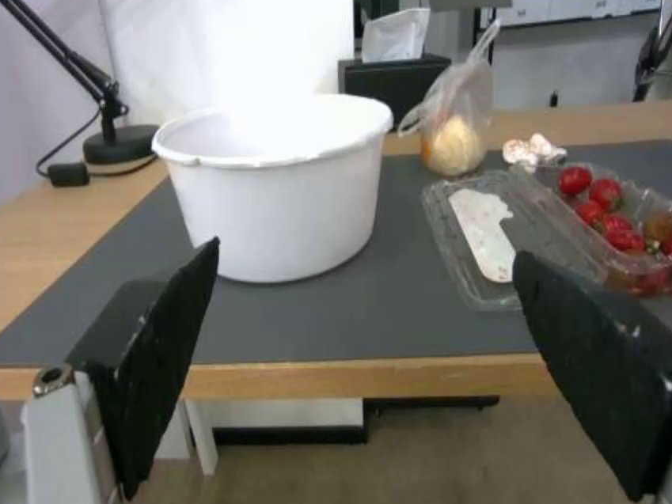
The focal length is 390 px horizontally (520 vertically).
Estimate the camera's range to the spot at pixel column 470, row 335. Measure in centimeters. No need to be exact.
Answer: Approx. 27 cm.
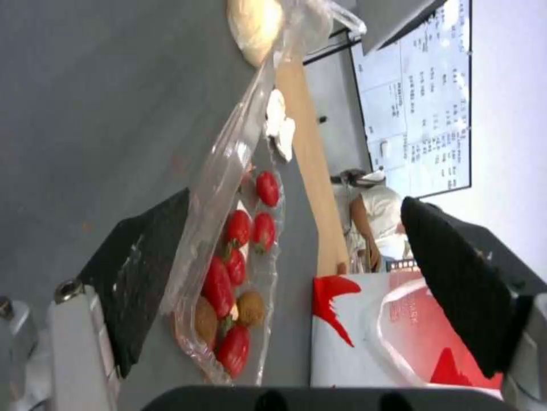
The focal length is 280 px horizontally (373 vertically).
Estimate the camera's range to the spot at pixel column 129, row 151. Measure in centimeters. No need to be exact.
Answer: Approx. 17 cm.
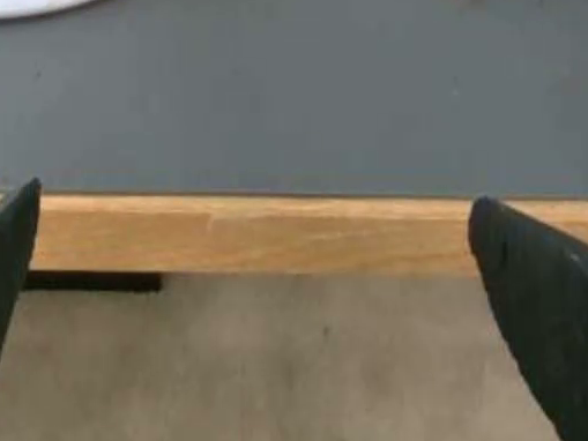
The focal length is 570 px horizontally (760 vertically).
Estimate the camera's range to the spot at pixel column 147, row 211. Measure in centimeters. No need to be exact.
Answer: Approx. 17 cm.
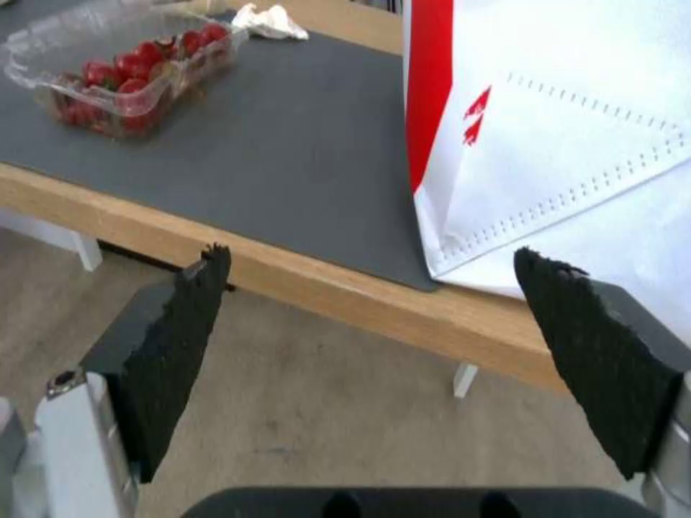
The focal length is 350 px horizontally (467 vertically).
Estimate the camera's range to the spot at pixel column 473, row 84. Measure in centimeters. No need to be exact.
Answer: Approx. 17 cm.
